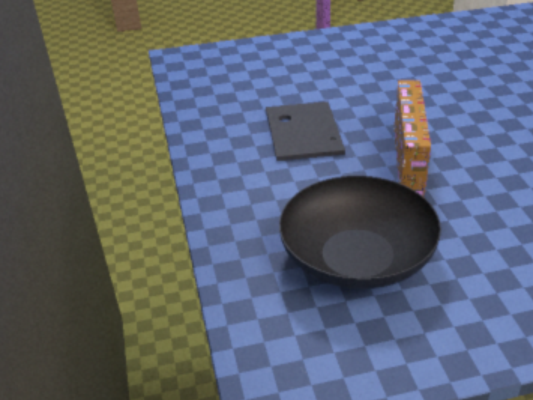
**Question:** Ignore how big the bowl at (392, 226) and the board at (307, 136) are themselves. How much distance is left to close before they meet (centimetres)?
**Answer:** Approx. 16.8 centimeters

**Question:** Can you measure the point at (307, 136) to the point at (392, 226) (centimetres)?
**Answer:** Approx. 32.0 centimeters

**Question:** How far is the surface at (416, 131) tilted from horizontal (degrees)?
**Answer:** Approx. 0°

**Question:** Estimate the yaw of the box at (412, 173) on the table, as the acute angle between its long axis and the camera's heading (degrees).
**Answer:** Approx. 7°

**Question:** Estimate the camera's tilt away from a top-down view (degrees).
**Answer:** Approx. 52°

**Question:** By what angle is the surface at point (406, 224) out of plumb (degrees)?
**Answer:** Approx. 58°

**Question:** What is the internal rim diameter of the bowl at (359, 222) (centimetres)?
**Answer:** Approx. 24.9 centimeters

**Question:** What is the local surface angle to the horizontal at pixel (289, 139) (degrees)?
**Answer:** Approx. 0°

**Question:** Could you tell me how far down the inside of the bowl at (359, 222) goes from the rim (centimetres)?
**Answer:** Approx. 6.4 centimeters

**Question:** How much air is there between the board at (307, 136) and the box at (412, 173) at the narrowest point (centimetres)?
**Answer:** Approx. 9.9 centimeters

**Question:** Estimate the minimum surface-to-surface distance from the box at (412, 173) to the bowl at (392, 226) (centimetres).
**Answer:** Approx. 4.5 centimeters

